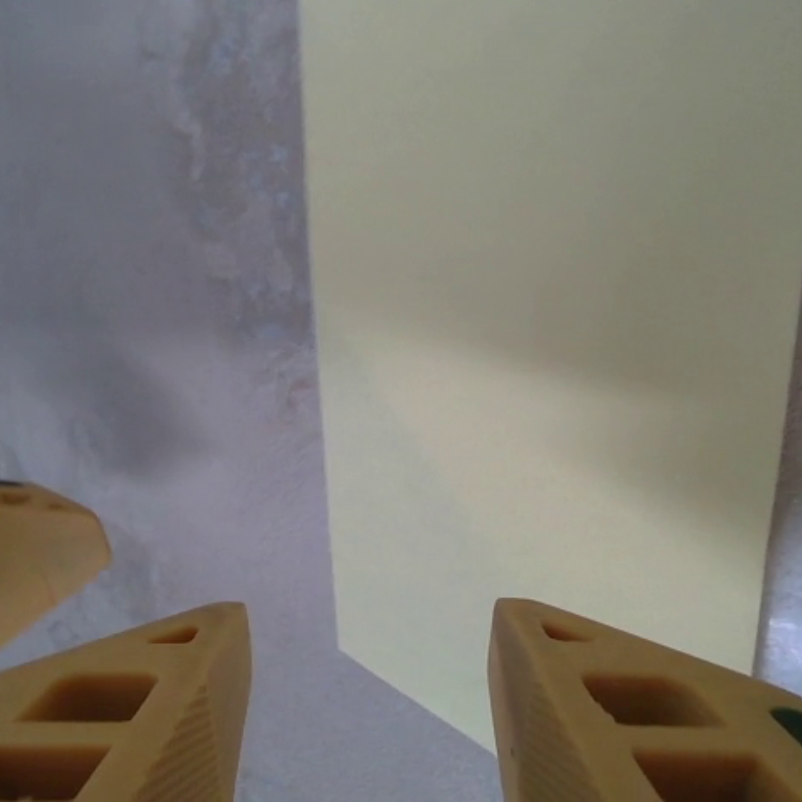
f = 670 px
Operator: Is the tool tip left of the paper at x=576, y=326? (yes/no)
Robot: yes
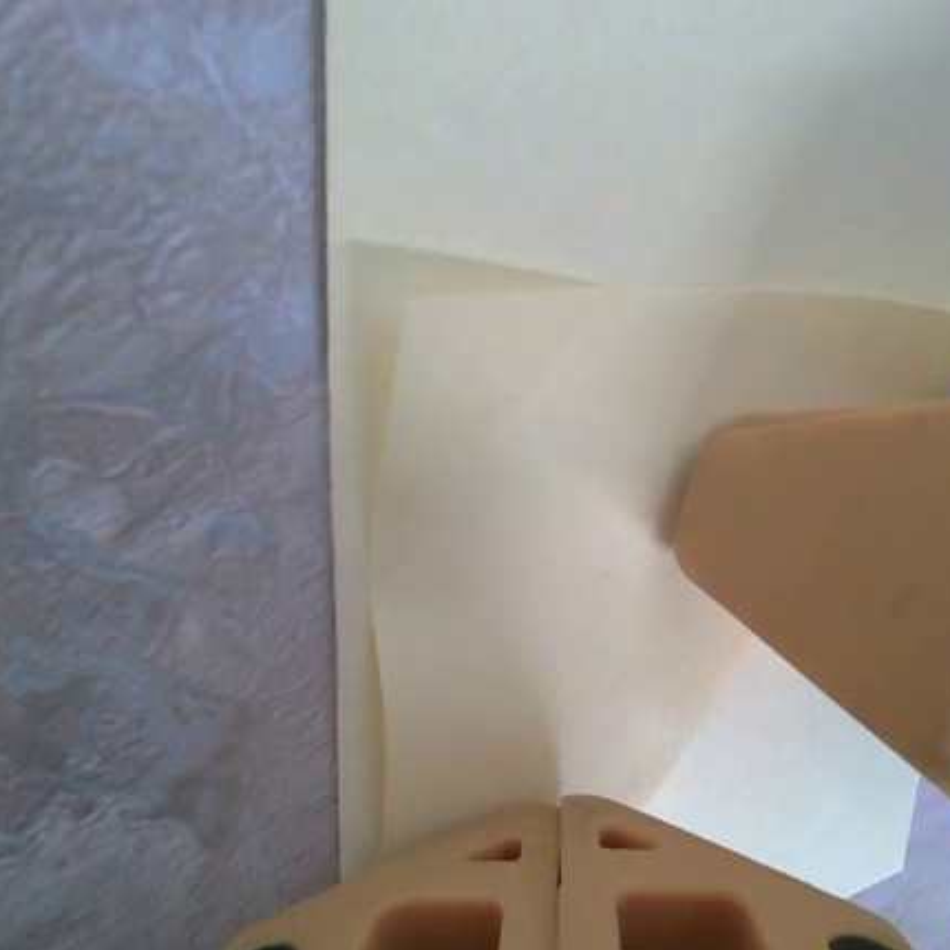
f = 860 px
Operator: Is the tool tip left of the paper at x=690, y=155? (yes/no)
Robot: yes
